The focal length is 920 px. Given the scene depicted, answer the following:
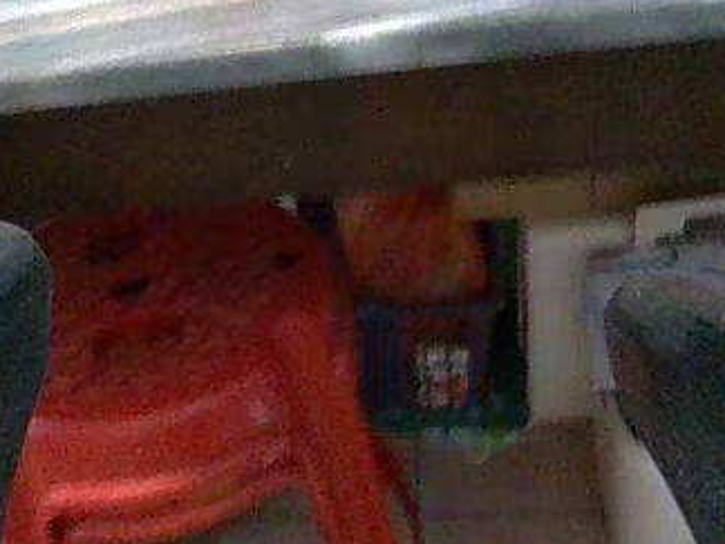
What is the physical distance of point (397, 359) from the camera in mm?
1089

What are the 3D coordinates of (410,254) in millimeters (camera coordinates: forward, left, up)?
(1024, -53, 21)

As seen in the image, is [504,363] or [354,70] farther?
[504,363]

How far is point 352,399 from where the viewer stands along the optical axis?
2.181 ft

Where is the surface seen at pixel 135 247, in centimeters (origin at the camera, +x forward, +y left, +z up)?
(70.4, 17.9, 1.9)

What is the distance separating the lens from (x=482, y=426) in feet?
3.705

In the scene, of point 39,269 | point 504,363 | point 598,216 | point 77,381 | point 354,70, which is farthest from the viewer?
point 504,363

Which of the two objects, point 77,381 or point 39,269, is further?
point 77,381

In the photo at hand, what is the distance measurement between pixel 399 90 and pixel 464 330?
28.46 inches

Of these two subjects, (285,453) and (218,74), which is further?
(285,453)

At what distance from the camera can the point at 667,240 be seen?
93.4cm

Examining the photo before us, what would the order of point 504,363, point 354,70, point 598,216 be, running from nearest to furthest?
point 354,70
point 598,216
point 504,363

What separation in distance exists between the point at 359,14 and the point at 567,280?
25.41 inches

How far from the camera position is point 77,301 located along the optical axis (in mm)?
661

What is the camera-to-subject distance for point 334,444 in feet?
2.141

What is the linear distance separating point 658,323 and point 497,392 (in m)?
1.048

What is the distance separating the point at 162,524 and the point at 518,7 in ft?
1.352

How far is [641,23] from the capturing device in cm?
33.9

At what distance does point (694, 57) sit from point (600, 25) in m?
0.037

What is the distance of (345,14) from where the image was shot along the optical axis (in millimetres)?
375

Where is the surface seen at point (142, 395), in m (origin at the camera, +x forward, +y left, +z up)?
(0.590, 0.145, -0.081)

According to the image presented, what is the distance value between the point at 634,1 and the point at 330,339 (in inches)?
13.78

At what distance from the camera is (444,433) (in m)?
1.139
